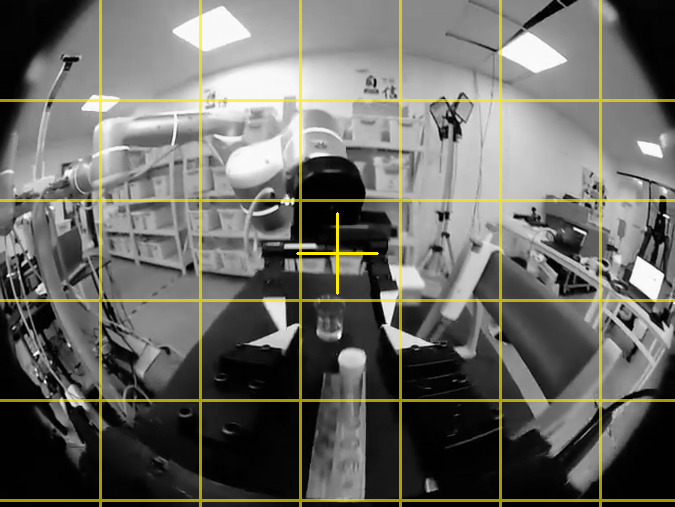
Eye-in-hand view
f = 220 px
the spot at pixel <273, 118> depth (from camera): 180 cm
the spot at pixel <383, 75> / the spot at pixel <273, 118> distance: 128 cm
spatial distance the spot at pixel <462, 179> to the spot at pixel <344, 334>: 233 cm
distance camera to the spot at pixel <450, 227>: 233 cm
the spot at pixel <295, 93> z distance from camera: 200 cm
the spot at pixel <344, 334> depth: 48 cm
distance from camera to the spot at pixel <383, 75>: 187 cm
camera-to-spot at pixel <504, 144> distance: 197 cm
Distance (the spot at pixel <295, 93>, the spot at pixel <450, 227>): 231 cm
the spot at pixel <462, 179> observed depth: 215 cm
